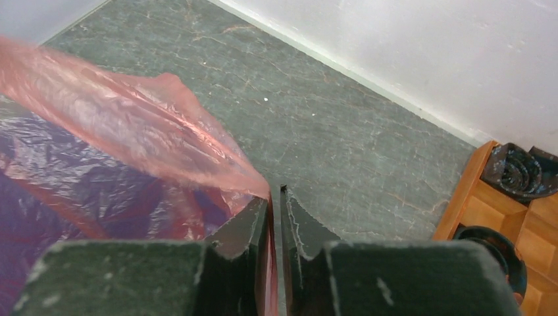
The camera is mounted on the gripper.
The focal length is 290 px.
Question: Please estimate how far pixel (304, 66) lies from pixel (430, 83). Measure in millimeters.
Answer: That's roughly 244 mm.

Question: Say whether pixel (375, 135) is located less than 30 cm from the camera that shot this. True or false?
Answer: False

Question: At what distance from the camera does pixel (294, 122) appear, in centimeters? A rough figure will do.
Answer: Pixel (294, 122) sits about 54 cm away.

